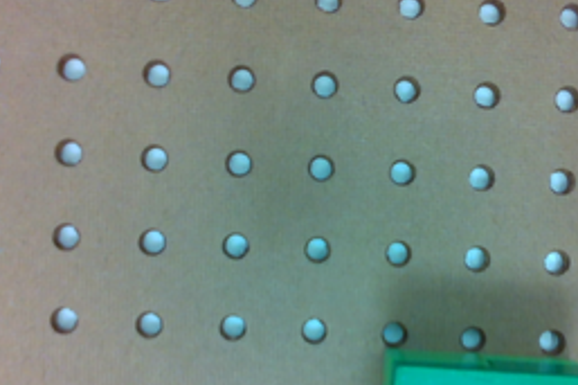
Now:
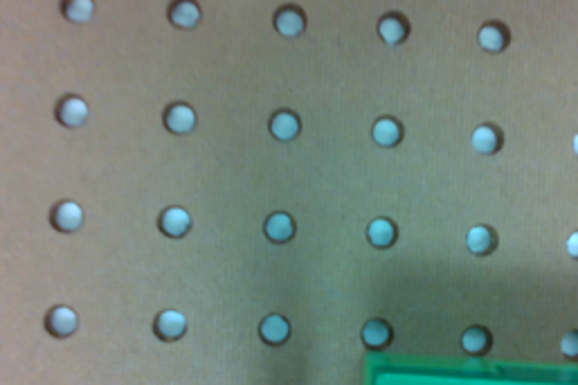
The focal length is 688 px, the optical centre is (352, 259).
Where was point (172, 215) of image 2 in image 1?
[233, 240]
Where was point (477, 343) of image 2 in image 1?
[473, 341]
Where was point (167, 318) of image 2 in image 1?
[230, 322]
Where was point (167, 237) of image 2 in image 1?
[230, 258]
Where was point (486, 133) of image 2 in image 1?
[481, 172]
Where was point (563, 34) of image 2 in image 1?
[542, 95]
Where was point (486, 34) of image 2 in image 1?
[481, 95]
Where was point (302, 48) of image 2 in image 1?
[335, 108]
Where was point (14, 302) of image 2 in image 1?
[112, 310]
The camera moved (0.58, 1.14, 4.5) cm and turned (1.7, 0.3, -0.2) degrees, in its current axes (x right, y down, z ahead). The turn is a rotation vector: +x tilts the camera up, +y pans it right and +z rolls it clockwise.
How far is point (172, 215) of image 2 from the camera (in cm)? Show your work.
Same point in image 1: (233, 240)
Lens distortion: small
With the camera's turn undone = (233, 240) rotated by (-1.7, -0.3, 0.2) degrees = (229, 260)
Parallax in x = 229 - 172 = 57 px
Pixels from centre = 229 - 352 = -123 px
Depth = (focal length * move right - pixels from centre * move ahead) / parallax = (688 * 0.58 - (-123) * 4.5) / 57 = (399.04 - (-553.5)) / 57 = 952.54 / 57 = 16.7 cm
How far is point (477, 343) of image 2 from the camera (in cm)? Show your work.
Same point in image 1: (473, 341)
Lens distortion: small
With the camera's turn undone = (473, 341) rotated by (-1.7, -0.3, 0.2) degrees = (469, 362)
Parallax in y = 362 - 343 = 19 px
Pixels from centre = 362 - 259 = 103 px
Depth = (focal length * move down - pixels from centre * move ahead) / parallax = (688 * 1.14 - 103 * 4.5) / 19 = (784.32 - 463.5) / 19 = 320.82 / 19 = 16.9 cm
